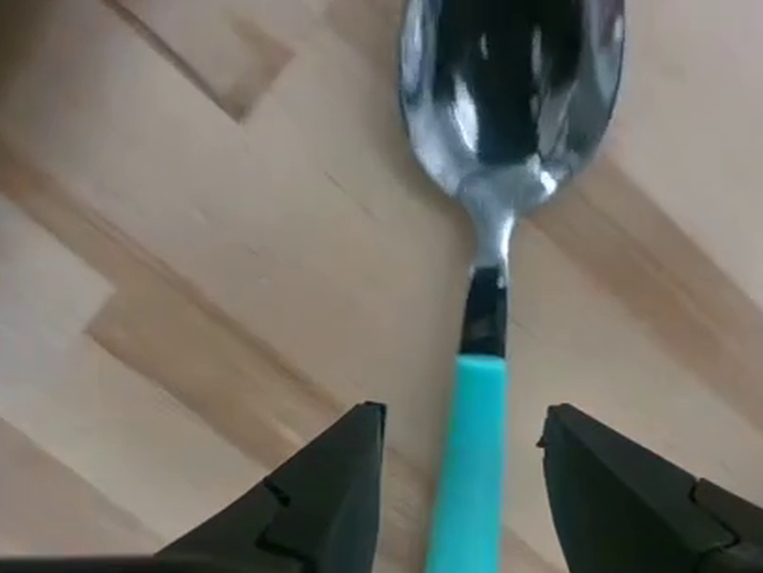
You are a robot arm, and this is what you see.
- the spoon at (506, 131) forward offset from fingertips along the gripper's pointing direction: 3 centimetres
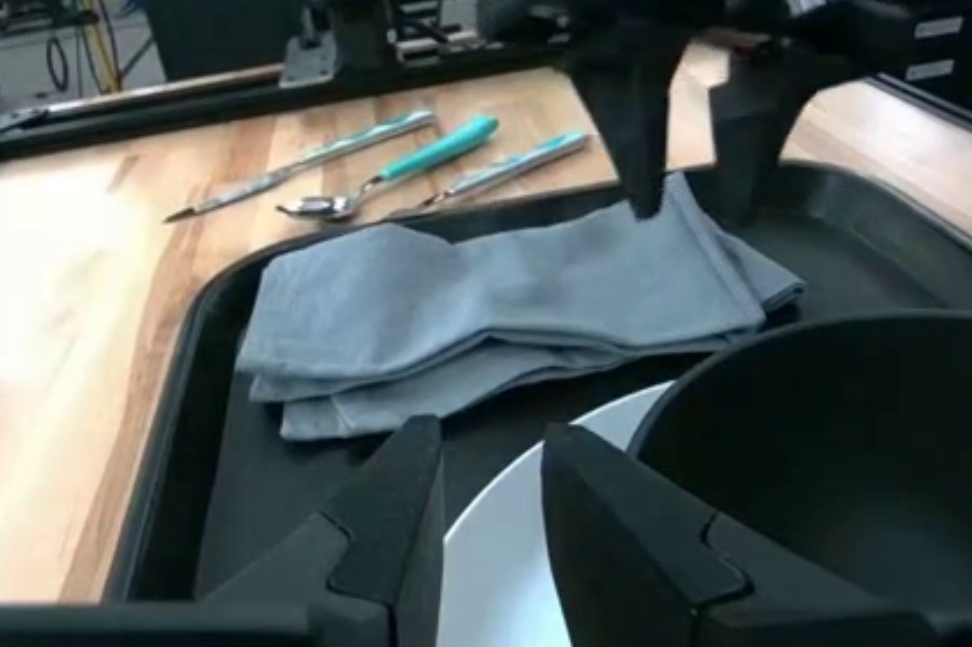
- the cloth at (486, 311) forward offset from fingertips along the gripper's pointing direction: 22 centimetres
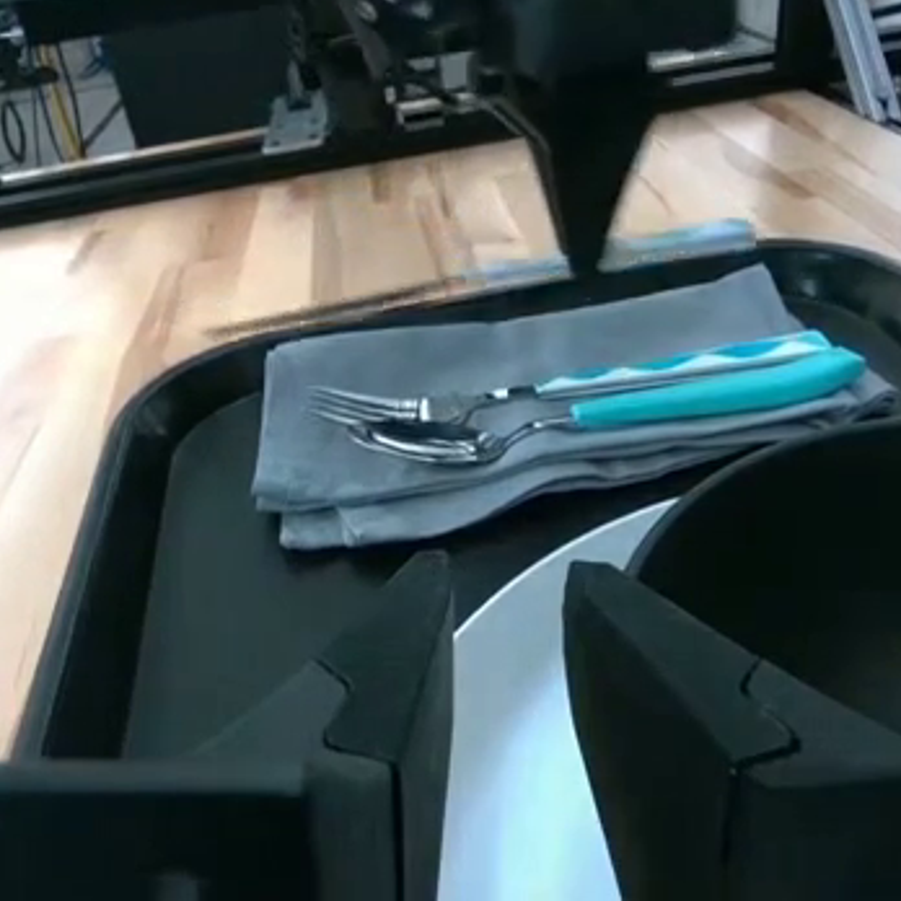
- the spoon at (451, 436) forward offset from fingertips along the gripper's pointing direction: 20 centimetres
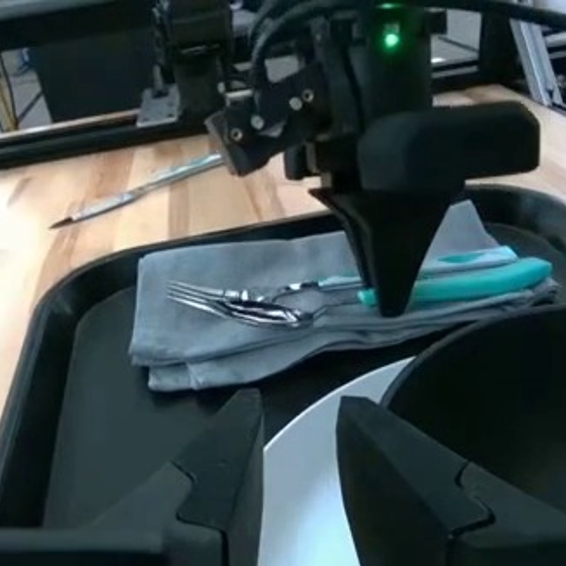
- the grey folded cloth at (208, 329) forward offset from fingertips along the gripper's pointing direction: 20 centimetres
